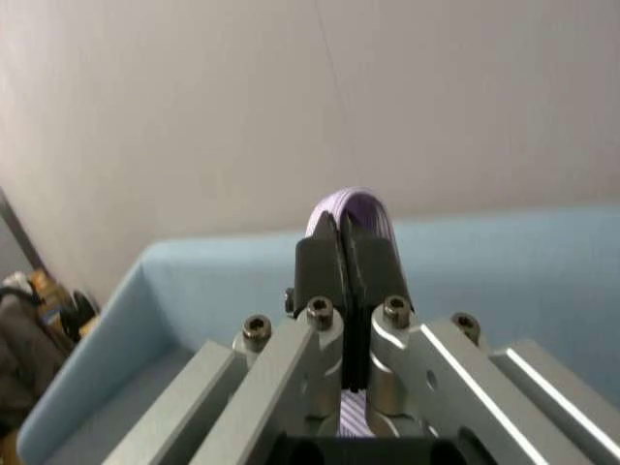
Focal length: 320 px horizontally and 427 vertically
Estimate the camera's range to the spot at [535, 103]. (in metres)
roughly 0.455 metres
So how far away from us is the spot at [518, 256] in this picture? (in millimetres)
roughly 444 millimetres
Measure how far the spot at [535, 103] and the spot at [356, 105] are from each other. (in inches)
roughly 11.9 inches
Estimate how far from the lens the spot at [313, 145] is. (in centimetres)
roughly 74.3 centimetres
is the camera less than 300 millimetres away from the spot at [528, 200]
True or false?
false
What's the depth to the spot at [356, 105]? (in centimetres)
roughly 63.8 centimetres
